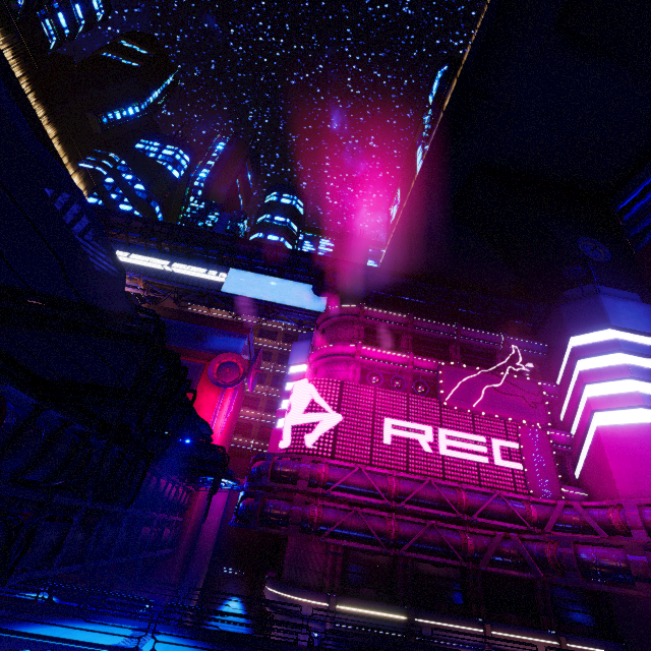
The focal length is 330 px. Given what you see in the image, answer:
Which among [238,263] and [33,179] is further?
[238,263]

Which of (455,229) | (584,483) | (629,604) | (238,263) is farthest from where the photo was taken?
(455,229)

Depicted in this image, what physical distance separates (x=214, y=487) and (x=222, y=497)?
66.5 feet

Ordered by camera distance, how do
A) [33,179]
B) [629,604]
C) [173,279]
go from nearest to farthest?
[33,179] < [629,604] < [173,279]

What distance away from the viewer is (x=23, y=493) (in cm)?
955

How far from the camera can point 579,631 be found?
871 inches

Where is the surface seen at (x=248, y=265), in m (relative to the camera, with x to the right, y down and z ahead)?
(-10.05, -7.79, 42.59)

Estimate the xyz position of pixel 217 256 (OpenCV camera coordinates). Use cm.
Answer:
(-1415, -897, 4253)

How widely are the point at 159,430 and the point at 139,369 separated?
2.10 m

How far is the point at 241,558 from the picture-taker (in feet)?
106

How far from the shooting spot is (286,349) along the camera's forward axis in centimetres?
6219

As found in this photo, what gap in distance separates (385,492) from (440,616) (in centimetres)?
801

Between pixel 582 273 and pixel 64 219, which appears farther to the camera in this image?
pixel 582 273

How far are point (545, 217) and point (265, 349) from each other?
162 ft

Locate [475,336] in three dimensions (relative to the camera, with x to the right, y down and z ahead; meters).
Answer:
(15.43, 1.10, 33.47)

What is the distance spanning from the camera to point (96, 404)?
9383 mm

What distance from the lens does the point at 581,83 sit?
132ft

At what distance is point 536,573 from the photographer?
18.5 m

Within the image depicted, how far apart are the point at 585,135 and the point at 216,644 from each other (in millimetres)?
64210

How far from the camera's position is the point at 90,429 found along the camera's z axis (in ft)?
39.0

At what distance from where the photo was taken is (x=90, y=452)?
1276cm

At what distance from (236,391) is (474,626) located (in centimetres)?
2723
